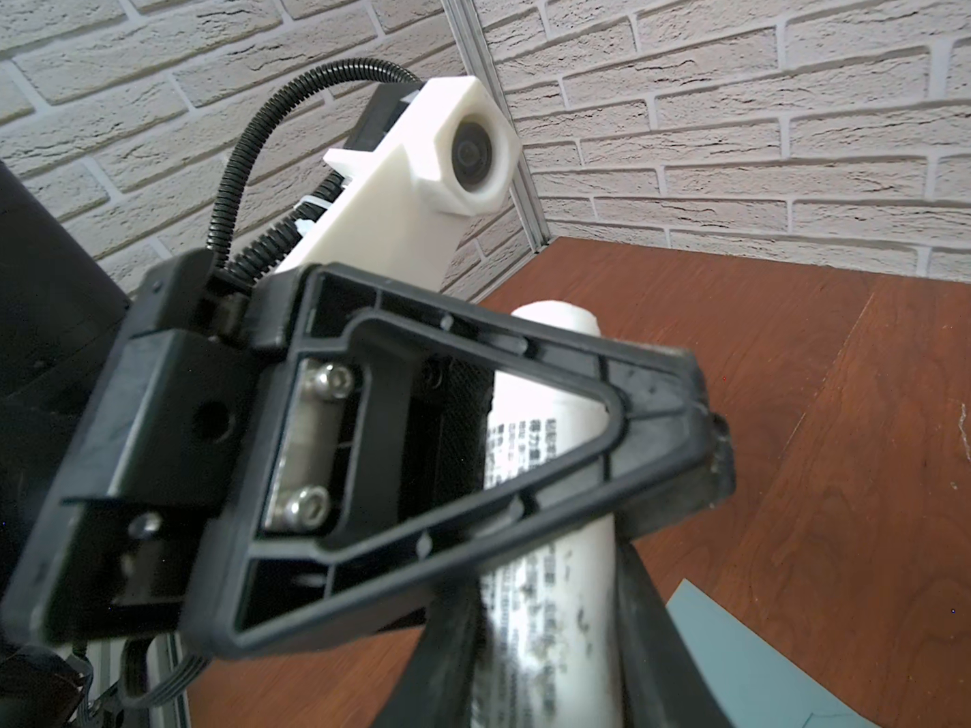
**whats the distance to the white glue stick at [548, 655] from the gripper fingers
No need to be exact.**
Around 3 centimeters

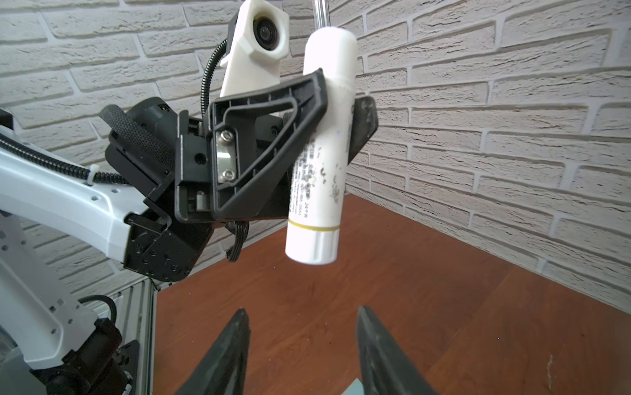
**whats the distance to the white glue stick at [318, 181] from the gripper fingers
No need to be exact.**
Around 6 centimeters

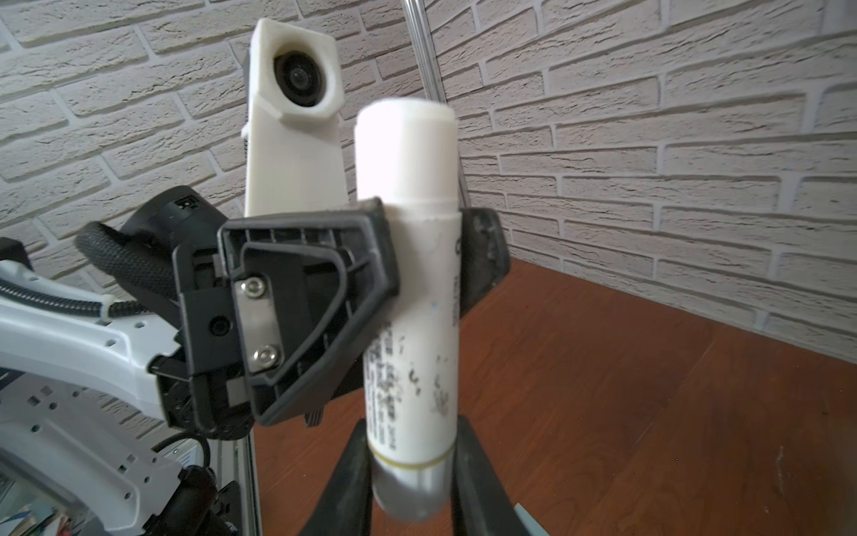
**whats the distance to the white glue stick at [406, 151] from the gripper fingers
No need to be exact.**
Around 8 centimeters

